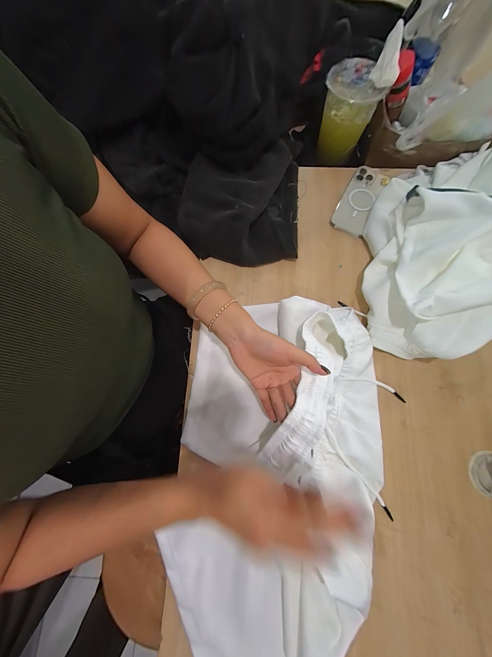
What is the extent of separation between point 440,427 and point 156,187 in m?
0.687

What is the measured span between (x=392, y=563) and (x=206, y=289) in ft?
1.581

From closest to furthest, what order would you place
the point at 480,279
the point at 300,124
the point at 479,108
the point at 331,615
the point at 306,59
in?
the point at 331,615 → the point at 480,279 → the point at 479,108 → the point at 306,59 → the point at 300,124

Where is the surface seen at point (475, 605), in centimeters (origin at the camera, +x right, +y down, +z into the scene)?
(32.0, 38.6, 30.7)

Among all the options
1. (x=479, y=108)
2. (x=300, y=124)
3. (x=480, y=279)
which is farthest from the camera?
(x=300, y=124)

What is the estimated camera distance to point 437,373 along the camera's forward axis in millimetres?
387

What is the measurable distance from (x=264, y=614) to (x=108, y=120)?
2.900 feet

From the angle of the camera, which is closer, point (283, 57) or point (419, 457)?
point (419, 457)

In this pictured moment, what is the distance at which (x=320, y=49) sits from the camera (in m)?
0.445

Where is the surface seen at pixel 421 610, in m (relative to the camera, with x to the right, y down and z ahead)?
(0.244, 0.392, 0.306)

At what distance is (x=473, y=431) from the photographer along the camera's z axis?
0.360 m

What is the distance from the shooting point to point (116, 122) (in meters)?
0.440

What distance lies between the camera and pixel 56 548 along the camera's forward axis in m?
0.230

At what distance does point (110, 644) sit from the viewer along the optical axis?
67.8 centimetres

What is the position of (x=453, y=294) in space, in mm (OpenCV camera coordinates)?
(300, -48, 318)

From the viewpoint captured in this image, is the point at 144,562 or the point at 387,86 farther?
the point at 144,562

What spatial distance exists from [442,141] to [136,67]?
58.7cm

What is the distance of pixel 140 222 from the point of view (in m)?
0.317

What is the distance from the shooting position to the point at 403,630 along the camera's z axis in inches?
11.80

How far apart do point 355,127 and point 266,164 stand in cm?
20.5

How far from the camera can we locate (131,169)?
1.471 feet

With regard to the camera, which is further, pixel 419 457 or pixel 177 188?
pixel 177 188

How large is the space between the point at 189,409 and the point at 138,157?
51.8 cm
